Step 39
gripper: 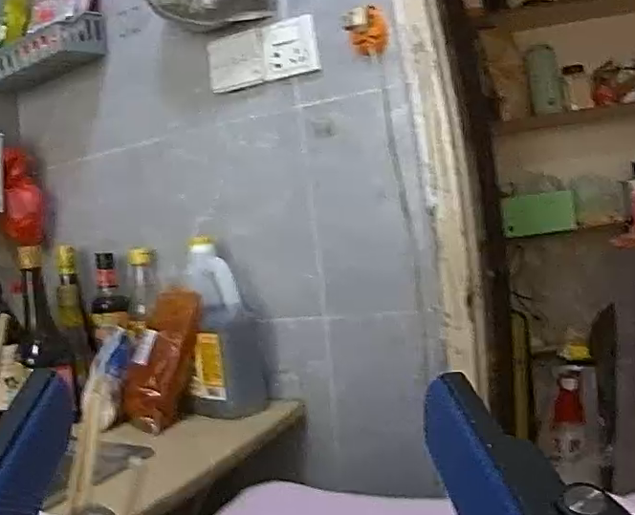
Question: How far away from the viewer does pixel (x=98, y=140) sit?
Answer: approx. 92.8cm

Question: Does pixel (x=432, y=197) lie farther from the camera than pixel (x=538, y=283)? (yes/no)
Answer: no

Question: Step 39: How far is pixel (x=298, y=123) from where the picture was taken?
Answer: approx. 79.6cm

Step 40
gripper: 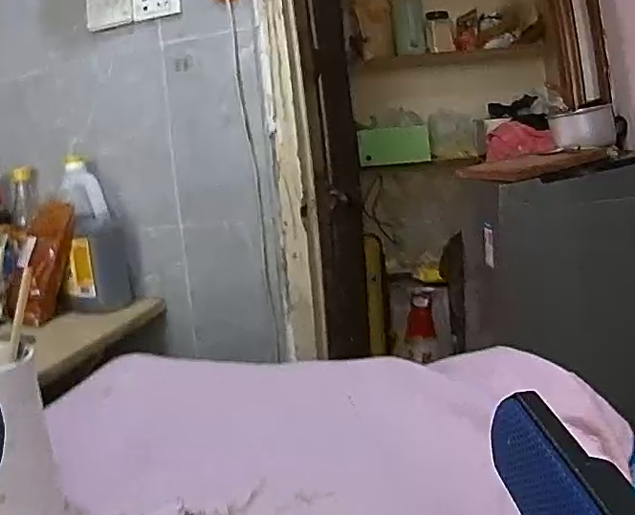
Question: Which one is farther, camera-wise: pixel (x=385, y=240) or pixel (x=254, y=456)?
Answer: pixel (x=385, y=240)

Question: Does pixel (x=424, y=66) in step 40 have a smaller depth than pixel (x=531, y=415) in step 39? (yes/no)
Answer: no

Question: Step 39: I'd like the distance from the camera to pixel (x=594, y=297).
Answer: approx. 184.8cm

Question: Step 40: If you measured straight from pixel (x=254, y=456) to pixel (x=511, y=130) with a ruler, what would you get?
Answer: approx. 162.2cm

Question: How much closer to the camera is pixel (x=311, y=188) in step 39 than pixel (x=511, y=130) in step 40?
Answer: 98.8cm

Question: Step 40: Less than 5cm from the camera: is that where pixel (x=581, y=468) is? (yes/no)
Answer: no

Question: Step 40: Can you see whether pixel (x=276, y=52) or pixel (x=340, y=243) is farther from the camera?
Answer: pixel (x=340, y=243)

